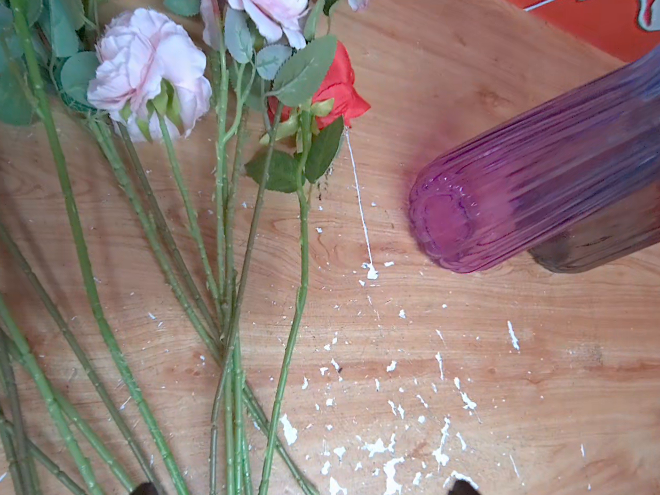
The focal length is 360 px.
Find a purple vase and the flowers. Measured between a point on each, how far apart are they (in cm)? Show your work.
Purple vase: at (586, 169), depth ~ 22.8 cm
Flowers: at (146, 70), depth ~ 20.8 cm
Offset across the image ~ 27.5 cm
Depth offset = 22.8 - 20.8 = 2.0 cm
Total distance = sqrt(offset across the image**2 + depth offset**2) = sqrt(27.5**2 + 2.0**2) = 27.6 cm
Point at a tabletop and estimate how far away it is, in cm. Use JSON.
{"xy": [557, 402], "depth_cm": 37.7}
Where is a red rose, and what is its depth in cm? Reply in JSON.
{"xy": [339, 92], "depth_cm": 27.1}
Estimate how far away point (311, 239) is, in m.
0.295
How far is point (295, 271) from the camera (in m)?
0.284
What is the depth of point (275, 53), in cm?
24.4
